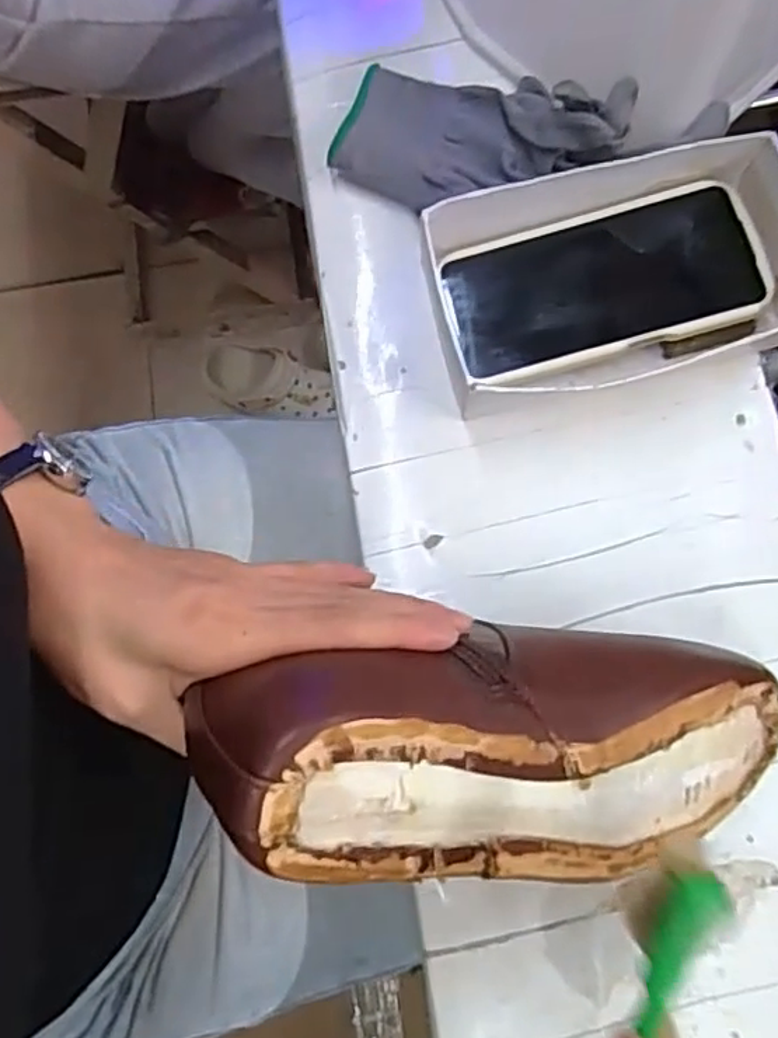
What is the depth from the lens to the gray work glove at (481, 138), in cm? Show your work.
Opposite edges: (336, 132), (620, 150)
True span across the line of sight ≈ 15.7 cm
Span in pixels = √((620 − 336)² + (150 − 132)²) = 285 px
Focal length ≈ 800 px
Distance from the camera = focal length × true span ÷ span in pixels = 800 × 15.7 ÷ 285 = 44.1 cm
